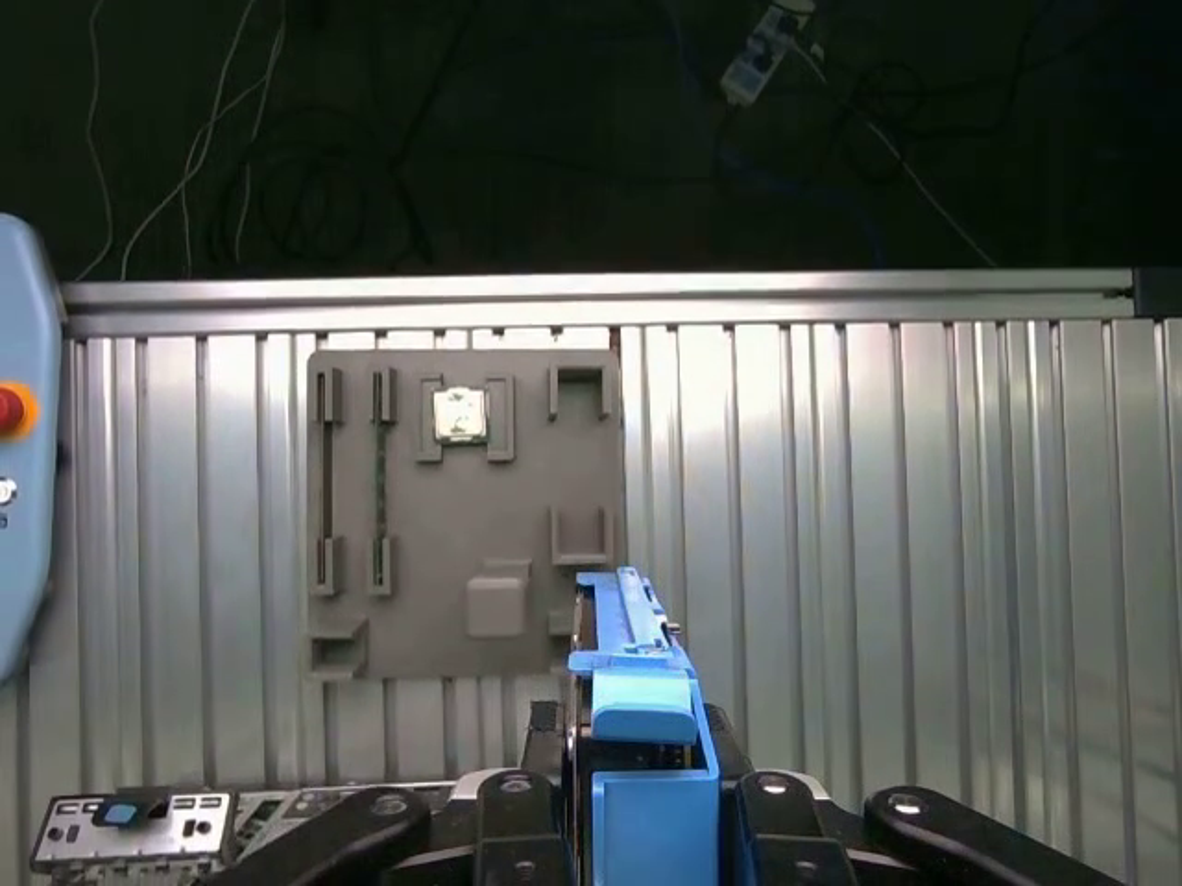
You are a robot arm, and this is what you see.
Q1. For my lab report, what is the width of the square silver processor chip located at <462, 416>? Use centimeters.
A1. Around 3.3cm, I'd say.

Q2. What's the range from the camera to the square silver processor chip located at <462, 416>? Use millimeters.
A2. 475mm, roughly.

